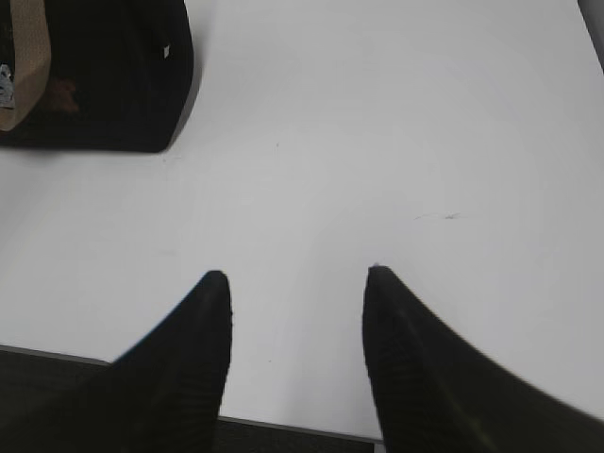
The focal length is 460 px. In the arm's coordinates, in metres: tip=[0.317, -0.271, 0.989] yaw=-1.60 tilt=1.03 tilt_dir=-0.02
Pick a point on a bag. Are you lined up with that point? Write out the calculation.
Bag: at (97, 71)
Spot straight below the gripper: (295, 428)
Offset right in the image ≈ -0.155 m
Offset up in the image ≈ 0.255 m
Image right, in the arm's axes = (cos(yaw), sin(yaw)) = (cos(-1.60), sin(-1.60)) = (-0.029, -1.000)
Image up, in the arm's axes = (-sin(yaw), cos(yaw)) = (1.000, -0.029)
Move = offset right · image right + offset up · image up = -0.155 · (-0.029, -1.000) + 0.255 · (1.000, -0.029) = (0.259, 0.148) m
Goal = tip + move = (0.317, -0.271) + (0.259, 0.148) = (0.576, -0.123) m
Distance to move = √(0.259² + 0.148²) = 0.298 m
Lined up (within 0.02 m)? 0.298 ≥ 0.02, so no
